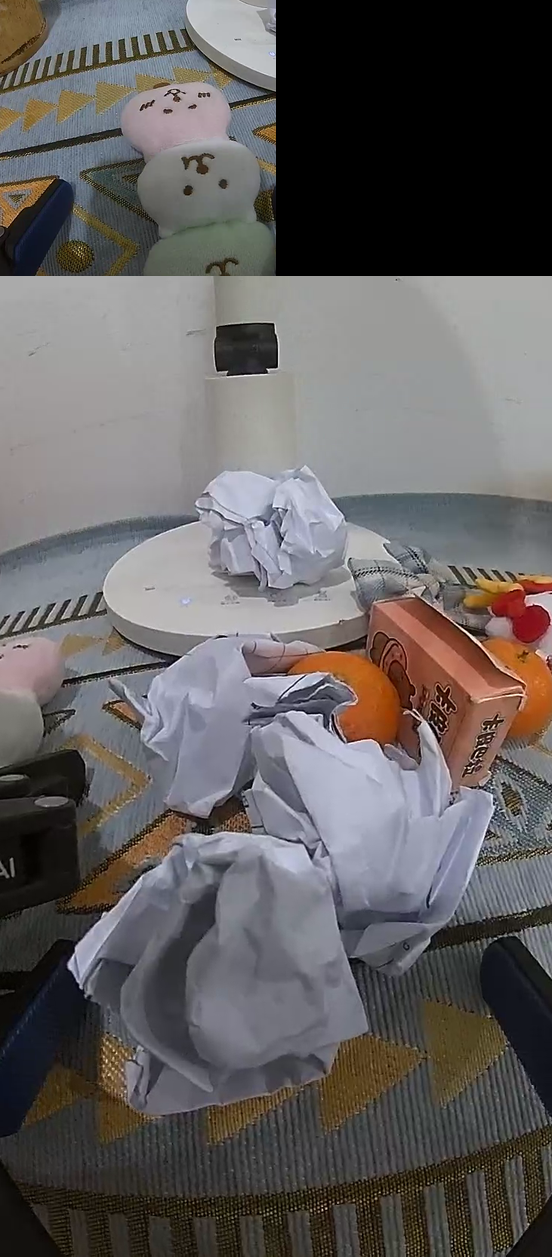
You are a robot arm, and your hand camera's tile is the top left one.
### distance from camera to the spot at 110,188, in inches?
4.5 in from the camera.

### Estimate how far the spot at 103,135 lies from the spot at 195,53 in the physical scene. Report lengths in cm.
It's about 8.5 cm.

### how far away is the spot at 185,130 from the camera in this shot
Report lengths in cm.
9.2 cm, roughly.

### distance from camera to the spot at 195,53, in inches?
Somewhere near 6.1 in.

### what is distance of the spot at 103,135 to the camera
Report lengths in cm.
13.0 cm, roughly.

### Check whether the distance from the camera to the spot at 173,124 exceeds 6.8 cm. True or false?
true

